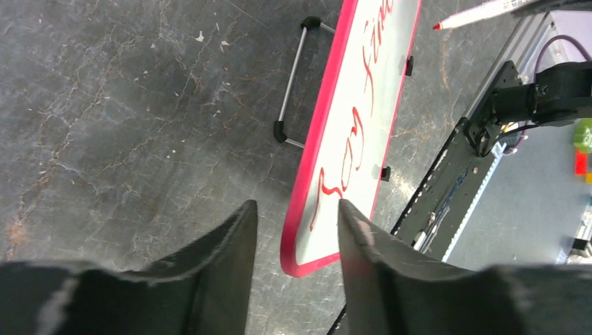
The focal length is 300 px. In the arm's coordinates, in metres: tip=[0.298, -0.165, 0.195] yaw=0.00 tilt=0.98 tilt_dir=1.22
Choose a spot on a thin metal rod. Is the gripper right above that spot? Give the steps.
Thin metal rod: at (301, 45)
Where the gripper would land: (296, 206)
Offset right in the picture: about 0.097 m
Offset up in the picture: about 0.168 m
Picture right, in the arm's axes = (cos(yaw), sin(yaw)) = (cos(0.00), sin(0.00)) = (1.000, 0.000)
Picture up, in the arm's axes = (-sin(yaw), cos(yaw)) = (0.000, 1.000)
Move = offset right * picture right + offset up * picture up = 0.097 * (1.000, 0.000) + 0.168 * (0.000, 1.000) = (0.097, 0.168) m
New position = tip + move = (0.298, -0.165) + (0.097, 0.168) = (0.395, 0.003) m
Length of the move = sqrt(0.097^2 + 0.168^2) = 0.194 m
Lined up (within 0.02 m)? 0.194 >= 0.02, so no
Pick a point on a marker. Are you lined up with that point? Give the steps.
Marker: at (473, 15)
Where the gripper would land: (296, 206)
Offset right in the picture: about 0.120 m
Offset up in the picture: about 0.118 m
Picture right, in the arm's axes = (cos(yaw), sin(yaw)) = (cos(0.00), sin(0.00)) = (1.000, 0.000)
Picture up, in the arm's axes = (-sin(yaw), cos(yaw)) = (0.000, 1.000)
Move = offset right * picture right + offset up * picture up = 0.120 * (1.000, 0.000) + 0.118 * (0.000, 1.000) = (0.120, 0.118) m
New position = tip + move = (0.298, -0.165) + (0.120, 0.118) = (0.418, -0.047) m
Length of the move = sqrt(0.120^2 + 0.118^2) = 0.168 m
Lined up (within 0.02 m)? 0.168 >= 0.02, so no
